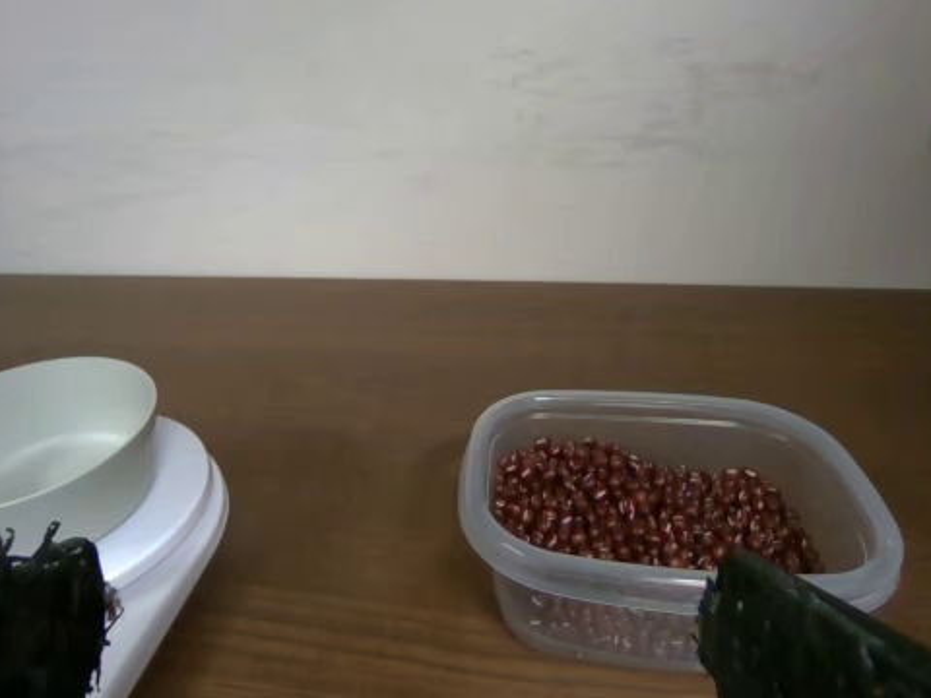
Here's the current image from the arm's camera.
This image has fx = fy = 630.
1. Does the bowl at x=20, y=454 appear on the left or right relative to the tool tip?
Going by the photo, left.
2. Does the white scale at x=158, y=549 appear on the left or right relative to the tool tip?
Going by the photo, left.
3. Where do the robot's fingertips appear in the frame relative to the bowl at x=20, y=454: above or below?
In the frame, the robot's fingertips are below the bowl at x=20, y=454.
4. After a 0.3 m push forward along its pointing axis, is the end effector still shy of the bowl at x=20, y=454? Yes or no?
no
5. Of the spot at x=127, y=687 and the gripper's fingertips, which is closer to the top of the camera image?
The gripper's fingertips are closer to the top edge than the spot at x=127, y=687.
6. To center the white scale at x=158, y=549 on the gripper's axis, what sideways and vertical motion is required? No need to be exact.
Shift 12 cm left and 13 cm down.
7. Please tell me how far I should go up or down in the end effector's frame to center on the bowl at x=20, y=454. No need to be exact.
The gripper should go 12 cm down.
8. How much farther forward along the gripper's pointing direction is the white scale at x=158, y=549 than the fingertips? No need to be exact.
15 cm forward.
